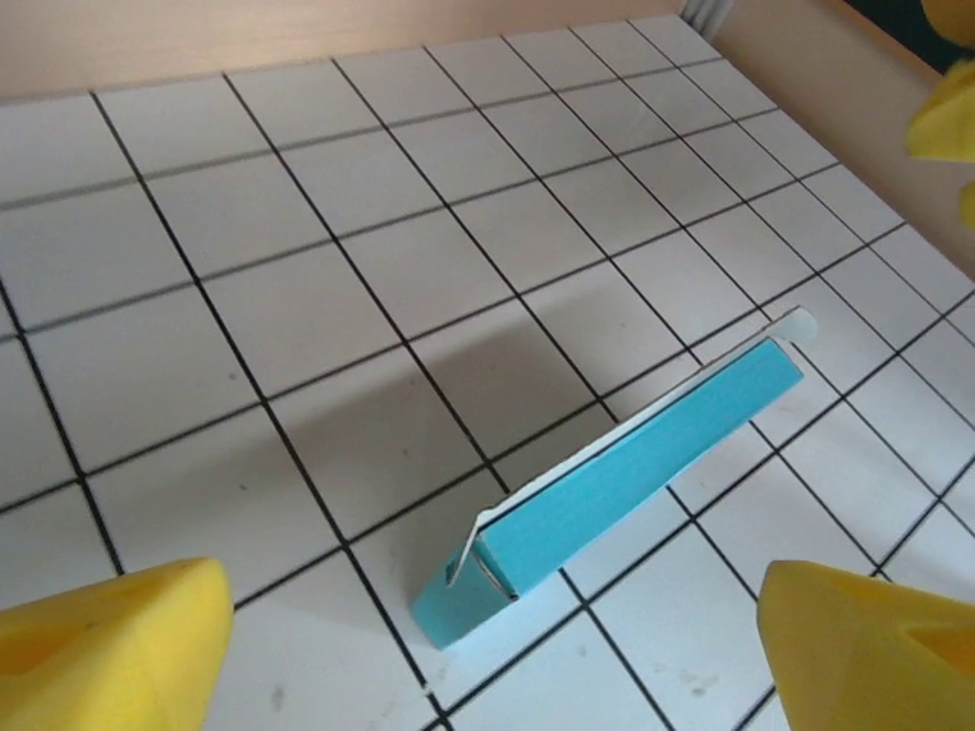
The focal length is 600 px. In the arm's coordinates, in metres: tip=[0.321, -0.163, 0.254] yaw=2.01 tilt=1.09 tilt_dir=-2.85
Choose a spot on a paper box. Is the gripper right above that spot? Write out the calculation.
Paper box: pixel (640, 471)
Where the gripper would land: (355, 719)
Error right in the image ~ 0.095 m
Error up in the image ~ 0.082 m
Image right, in the arm's axes = (cos(yaw), sin(yaw)) = (cos(2.01), sin(2.01)) = (-0.425, 0.905)
Image up, in the arm's axes = (-sin(yaw), cos(yaw)) = (-0.905, -0.425)
Move = error right * image right + error up * image up = 0.095 * (-0.425, 0.905) + 0.082 * (-0.905, -0.425) = (-0.115, 0.051) m
Goal = tip + move = (0.321, -0.163) + (-0.115, 0.051) = (0.206, -0.112) m
Distance to move = sqrt((-0.115)**2 + 0.051**2) = 0.126 m
Lined up (within 0.02 m)? 0.126 >= 0.02, so no
